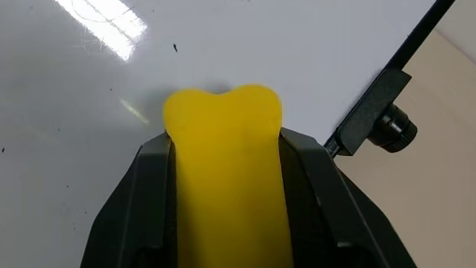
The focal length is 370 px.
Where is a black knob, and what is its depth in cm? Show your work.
Pixel: (394, 132)
Edge pixels: (381, 147), (406, 116)
Size in pixels = √((406 − 381)² + (147 − 116)²) = 40 px
Real size ≈ 1.3 cm
Depth = focal length × real size ÷ size in pixels = 370 × 1.3 ÷ 40 = 12.0 cm
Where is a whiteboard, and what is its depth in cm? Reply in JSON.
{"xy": [56, 8], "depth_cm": 12.1}
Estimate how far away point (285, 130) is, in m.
0.10
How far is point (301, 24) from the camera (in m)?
0.12
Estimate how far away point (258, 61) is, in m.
0.12
